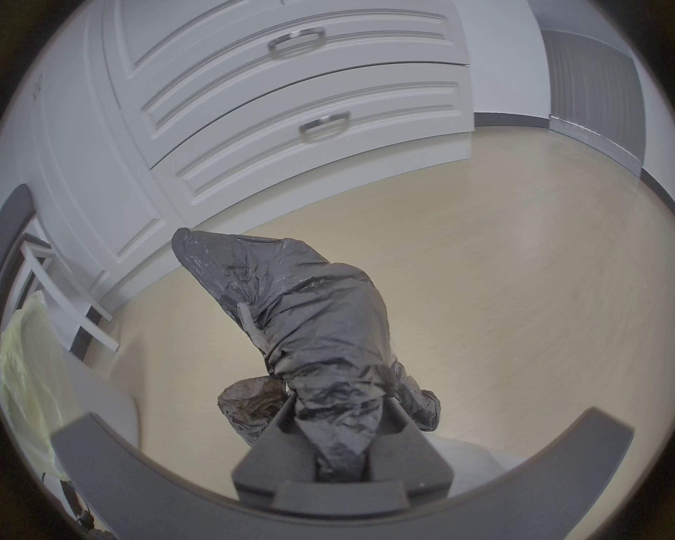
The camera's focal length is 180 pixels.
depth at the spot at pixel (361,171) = 40.0 centimetres
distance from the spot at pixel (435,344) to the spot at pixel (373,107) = 43.5 centimetres
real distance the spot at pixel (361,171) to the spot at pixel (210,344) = 45.2 centimetres
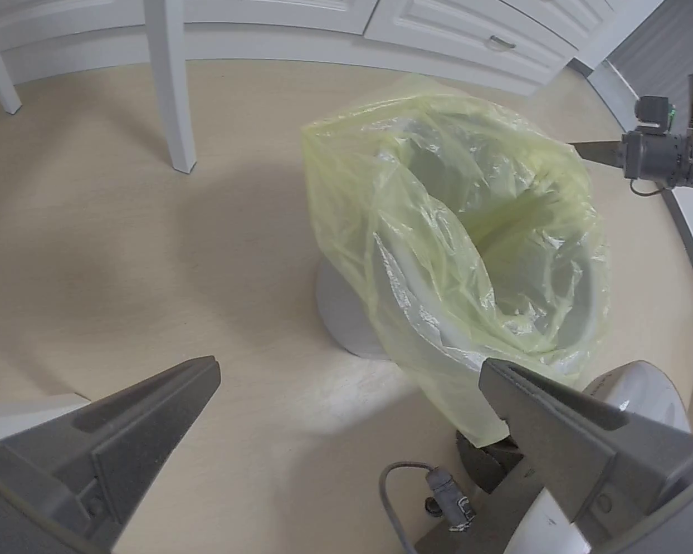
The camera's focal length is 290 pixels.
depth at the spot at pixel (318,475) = 31.4 centimetres
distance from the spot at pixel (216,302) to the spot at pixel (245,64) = 44.7 centimetres
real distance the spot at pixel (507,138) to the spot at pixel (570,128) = 119.4 centimetres
